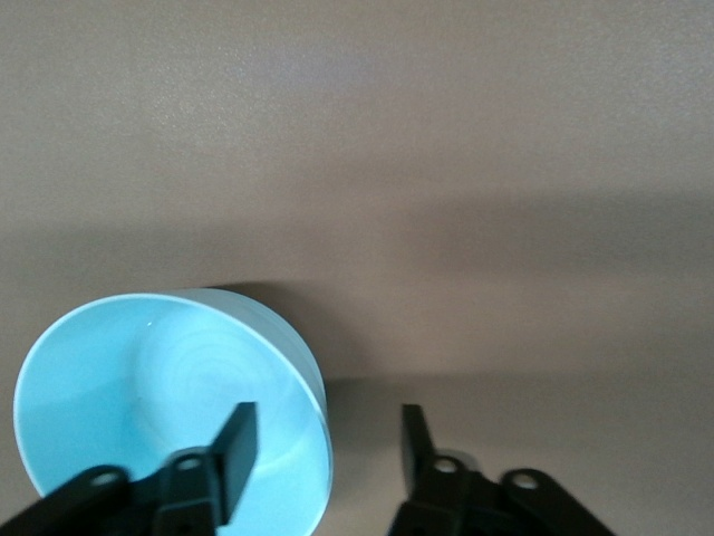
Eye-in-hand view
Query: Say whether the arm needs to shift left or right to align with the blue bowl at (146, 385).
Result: left
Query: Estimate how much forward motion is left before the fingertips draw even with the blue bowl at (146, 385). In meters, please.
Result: 0.036
